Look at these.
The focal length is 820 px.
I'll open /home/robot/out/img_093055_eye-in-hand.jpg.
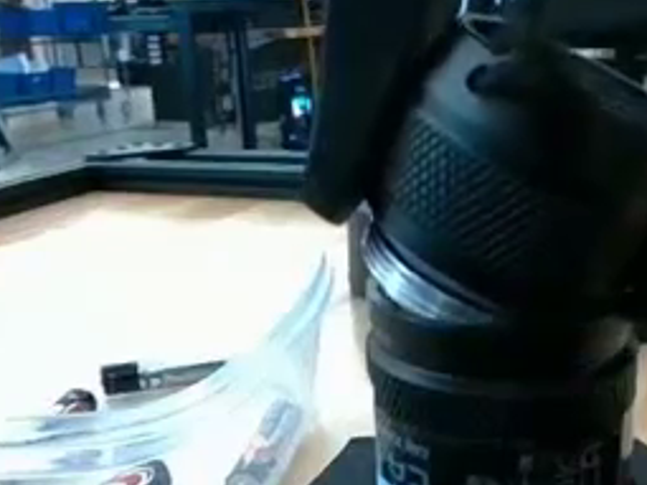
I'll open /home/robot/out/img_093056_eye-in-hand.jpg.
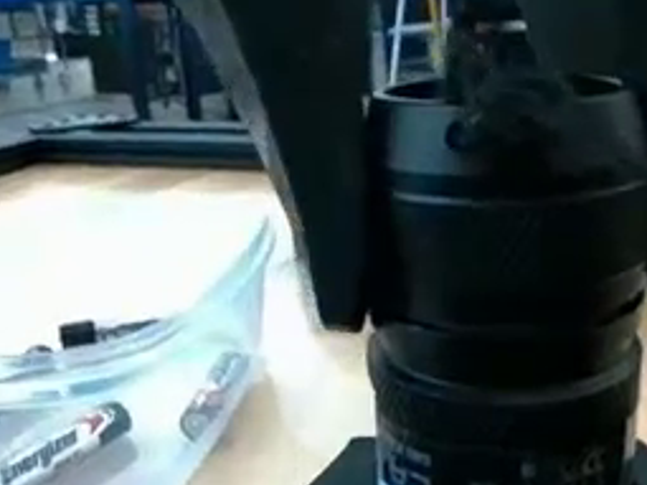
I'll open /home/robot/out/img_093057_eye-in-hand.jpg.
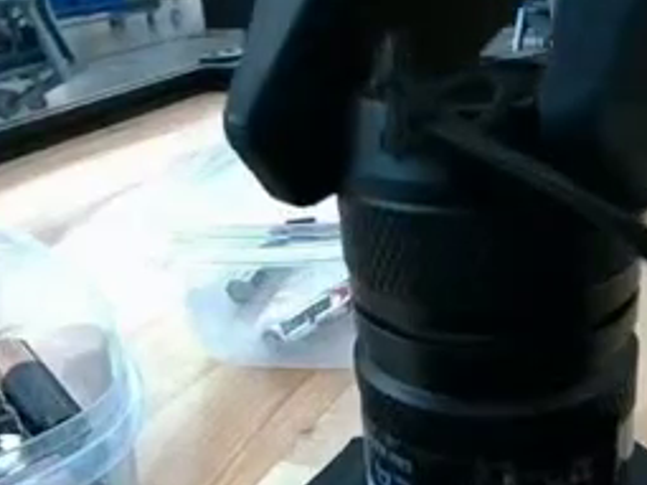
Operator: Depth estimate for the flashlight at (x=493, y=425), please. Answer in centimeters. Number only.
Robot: 7.0
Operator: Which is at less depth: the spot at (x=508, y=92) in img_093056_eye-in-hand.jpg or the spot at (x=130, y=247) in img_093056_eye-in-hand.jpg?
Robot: spot at (x=508, y=92) in img_093056_eye-in-hand.jpg
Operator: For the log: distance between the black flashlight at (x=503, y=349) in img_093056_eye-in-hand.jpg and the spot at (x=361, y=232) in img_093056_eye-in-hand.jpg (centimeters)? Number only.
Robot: 1.7
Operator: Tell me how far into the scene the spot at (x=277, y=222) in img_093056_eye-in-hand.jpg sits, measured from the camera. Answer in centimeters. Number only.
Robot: 43.4
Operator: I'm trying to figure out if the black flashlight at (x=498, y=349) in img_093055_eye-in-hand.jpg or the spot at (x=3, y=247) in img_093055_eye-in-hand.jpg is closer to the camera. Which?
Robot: black flashlight at (x=498, y=349) in img_093055_eye-in-hand.jpg
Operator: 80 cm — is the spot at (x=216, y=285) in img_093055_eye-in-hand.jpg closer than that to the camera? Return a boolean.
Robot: True
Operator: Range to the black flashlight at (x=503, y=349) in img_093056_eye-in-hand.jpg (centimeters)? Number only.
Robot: 7.2
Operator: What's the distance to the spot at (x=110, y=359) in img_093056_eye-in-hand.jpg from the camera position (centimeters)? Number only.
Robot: 18.3
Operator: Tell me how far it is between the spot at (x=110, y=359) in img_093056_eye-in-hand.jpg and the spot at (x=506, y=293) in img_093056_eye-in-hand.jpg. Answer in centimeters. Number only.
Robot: 13.0
